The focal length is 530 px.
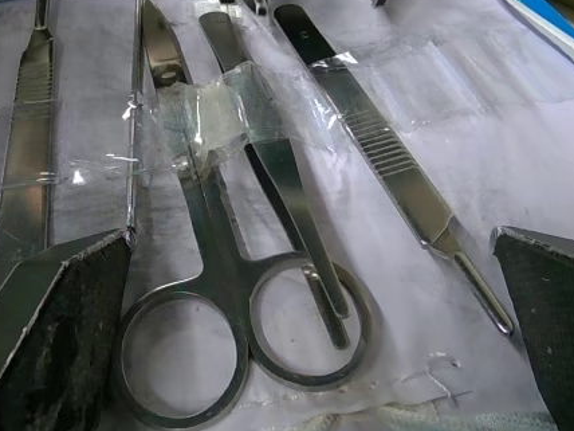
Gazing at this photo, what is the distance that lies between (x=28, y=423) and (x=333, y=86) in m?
0.103

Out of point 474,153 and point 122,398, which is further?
point 474,153

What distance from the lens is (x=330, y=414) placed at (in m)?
0.084

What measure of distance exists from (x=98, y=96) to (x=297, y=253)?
6.8 cm

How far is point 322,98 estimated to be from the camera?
0.433 feet

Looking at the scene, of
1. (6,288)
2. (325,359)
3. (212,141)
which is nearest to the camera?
(6,288)

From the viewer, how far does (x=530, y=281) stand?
0.088 m

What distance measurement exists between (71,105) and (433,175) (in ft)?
0.289

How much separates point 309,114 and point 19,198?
2.67 inches

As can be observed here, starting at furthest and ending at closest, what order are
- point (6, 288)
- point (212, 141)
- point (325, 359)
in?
point (212, 141) → point (325, 359) → point (6, 288)

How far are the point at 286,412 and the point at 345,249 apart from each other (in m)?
0.034

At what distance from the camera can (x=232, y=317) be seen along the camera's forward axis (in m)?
0.095

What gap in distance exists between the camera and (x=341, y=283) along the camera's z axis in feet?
0.329

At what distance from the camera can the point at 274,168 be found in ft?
0.373

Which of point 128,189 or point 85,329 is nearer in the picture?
point 85,329

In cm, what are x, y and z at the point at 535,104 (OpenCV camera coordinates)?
(6.0, -2.7, 12.9)

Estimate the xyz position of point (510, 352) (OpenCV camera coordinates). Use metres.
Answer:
(0.038, 0.023, 0.091)

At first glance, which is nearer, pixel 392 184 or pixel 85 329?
pixel 85 329

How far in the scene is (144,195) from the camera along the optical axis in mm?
112

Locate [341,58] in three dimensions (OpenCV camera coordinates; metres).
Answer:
(0.015, -0.043, 0.145)

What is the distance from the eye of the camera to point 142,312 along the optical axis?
0.095 meters

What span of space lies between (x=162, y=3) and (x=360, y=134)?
0.284 feet

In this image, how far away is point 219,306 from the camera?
0.096m
